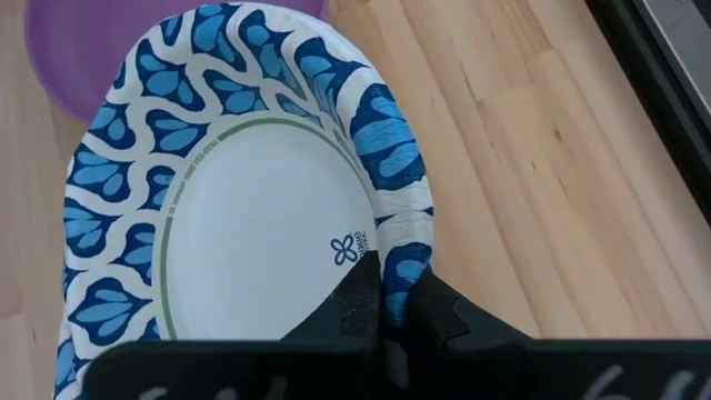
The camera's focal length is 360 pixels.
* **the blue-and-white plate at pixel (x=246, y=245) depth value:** 15.3 centimetres
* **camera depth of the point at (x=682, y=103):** 24.4 centimetres
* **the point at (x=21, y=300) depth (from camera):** 26.6 centimetres
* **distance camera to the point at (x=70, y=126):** 29.2 centimetres
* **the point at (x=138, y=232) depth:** 15.6 centimetres
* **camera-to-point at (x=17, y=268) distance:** 27.1 centimetres
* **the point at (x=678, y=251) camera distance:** 24.0 centimetres
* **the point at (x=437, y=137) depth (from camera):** 26.7 centimetres
